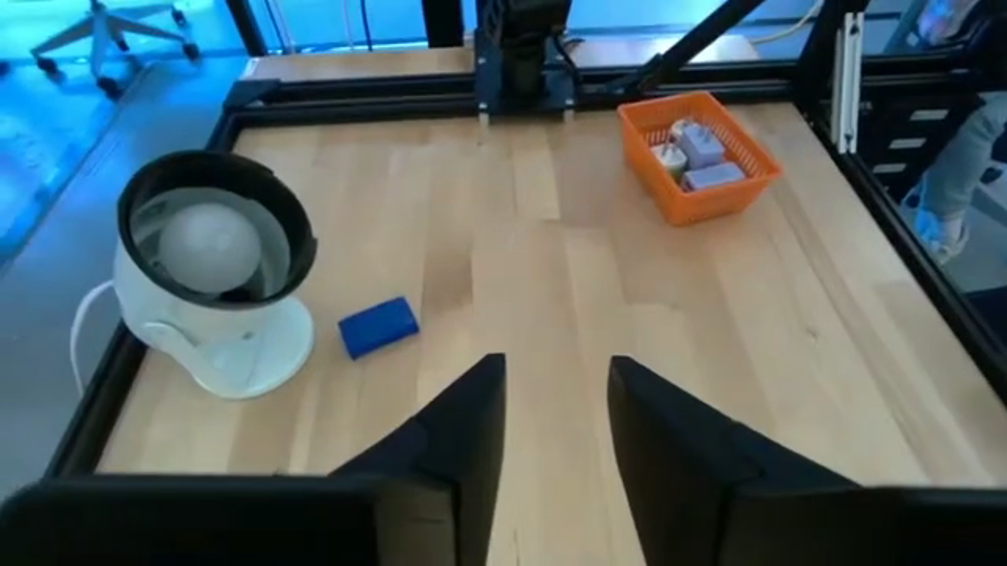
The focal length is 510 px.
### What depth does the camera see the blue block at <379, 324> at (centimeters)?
44.3 centimeters.

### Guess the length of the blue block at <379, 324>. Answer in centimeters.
6.1 centimeters.

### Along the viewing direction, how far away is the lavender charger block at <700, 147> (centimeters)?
52.2 centimeters.

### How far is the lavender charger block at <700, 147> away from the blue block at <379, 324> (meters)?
0.365 meters.

